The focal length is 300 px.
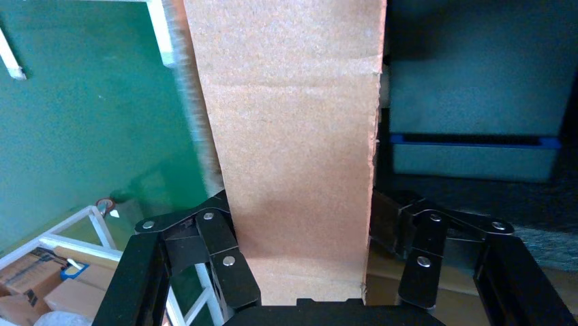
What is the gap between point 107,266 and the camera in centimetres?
112.2
